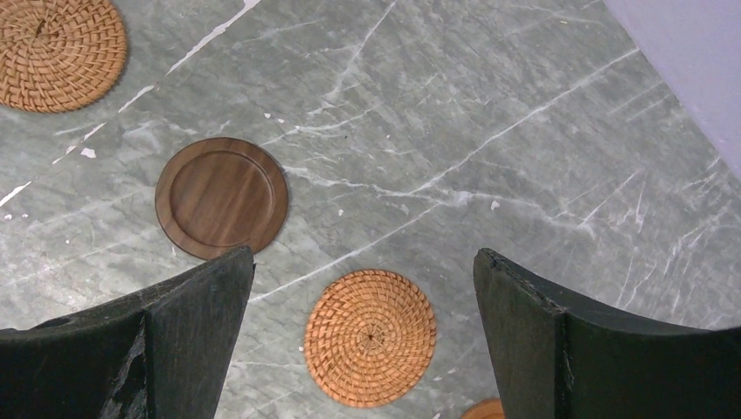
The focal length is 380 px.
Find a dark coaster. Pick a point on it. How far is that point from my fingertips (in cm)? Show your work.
Where the fingertips would meet: at (362, 255), depth ≈ 14.9 cm
Dark coaster: at (222, 188), depth ≈ 27.2 cm
Ahead = object depth - fingertip depth = 27.2 - 14.9 = 12.3 cm
Right of the fingertips ≈ -10.6 cm
Down from the fingertips ≈ -3.3 cm
Total distance = √(ahead² + right² + down²) = √(12.3² + (-10.6)² + (-3.3)²) = 16.6 cm
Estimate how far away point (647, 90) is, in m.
0.406
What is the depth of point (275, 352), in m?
0.281
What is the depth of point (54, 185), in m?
0.248
